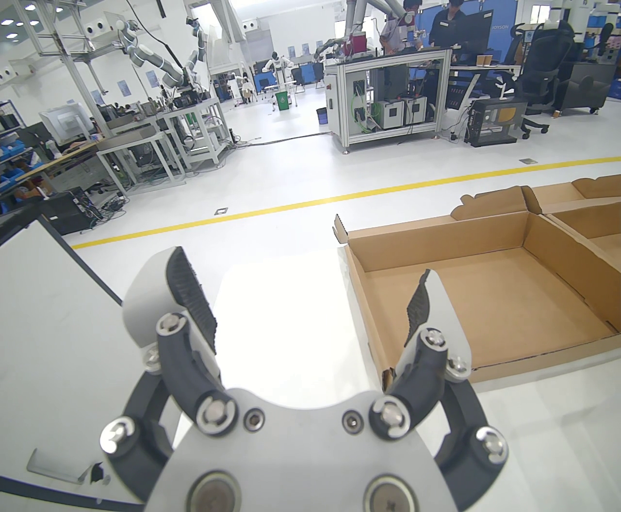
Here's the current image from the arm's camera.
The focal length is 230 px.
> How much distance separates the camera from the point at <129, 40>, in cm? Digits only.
239.3
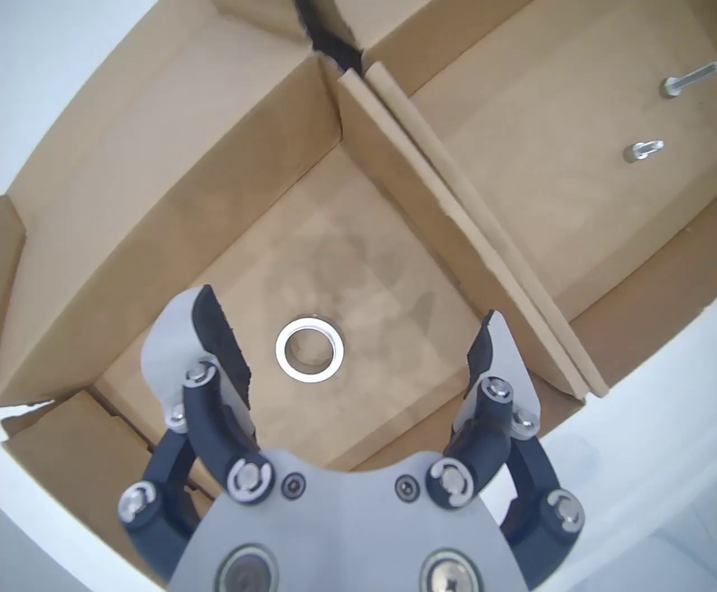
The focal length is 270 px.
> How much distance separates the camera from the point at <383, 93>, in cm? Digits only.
11.7
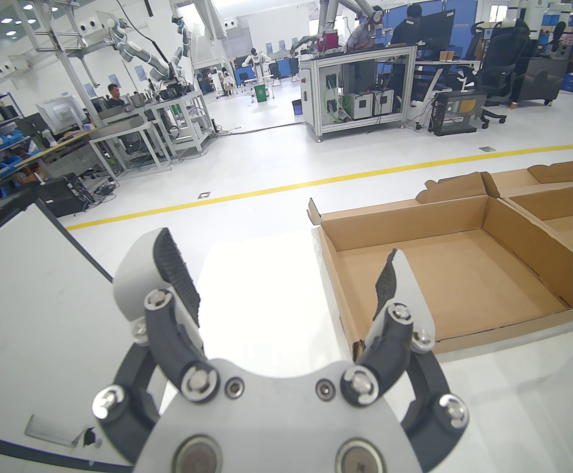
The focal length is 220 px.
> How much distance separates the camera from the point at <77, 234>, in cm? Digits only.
216.2
